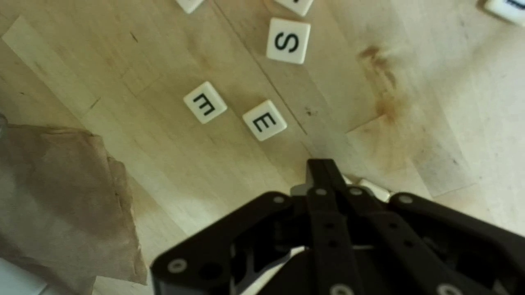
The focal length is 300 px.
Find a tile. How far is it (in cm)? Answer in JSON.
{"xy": [288, 35], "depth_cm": 14.2}
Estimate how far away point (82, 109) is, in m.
0.190
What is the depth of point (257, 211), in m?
0.111
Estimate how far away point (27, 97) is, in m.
0.194
